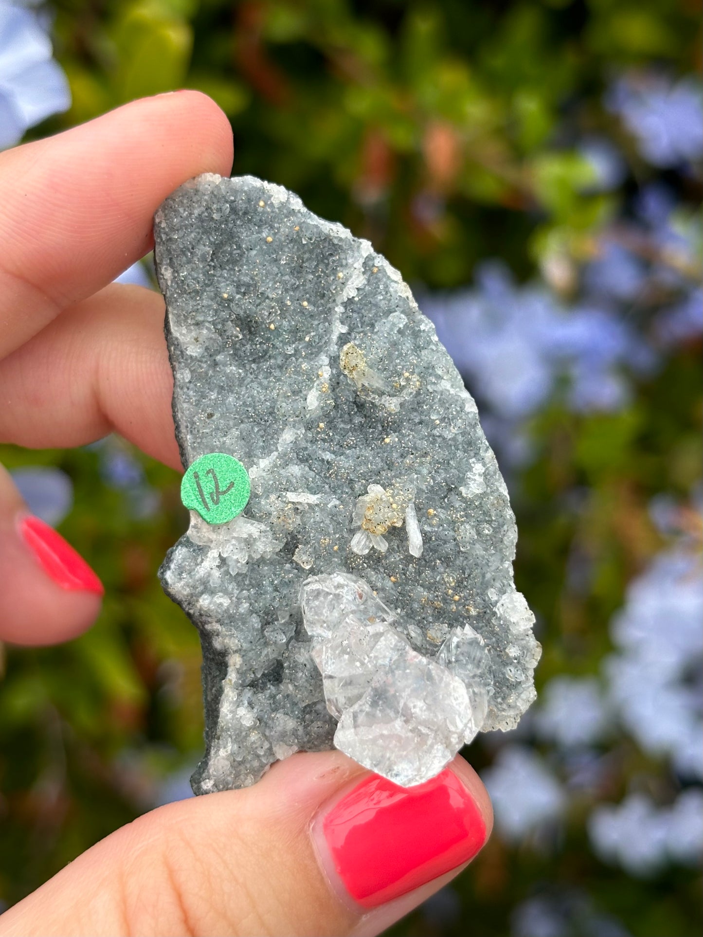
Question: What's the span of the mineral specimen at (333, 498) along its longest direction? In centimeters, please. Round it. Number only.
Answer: 7

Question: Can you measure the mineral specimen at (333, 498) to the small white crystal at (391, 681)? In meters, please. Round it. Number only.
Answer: 0.02

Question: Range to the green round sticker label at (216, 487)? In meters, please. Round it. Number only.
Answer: 0.14

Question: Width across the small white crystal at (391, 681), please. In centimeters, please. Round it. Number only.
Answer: 2

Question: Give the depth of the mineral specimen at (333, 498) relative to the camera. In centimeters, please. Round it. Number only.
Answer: 14

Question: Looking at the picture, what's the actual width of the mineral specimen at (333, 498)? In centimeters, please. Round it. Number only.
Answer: 4

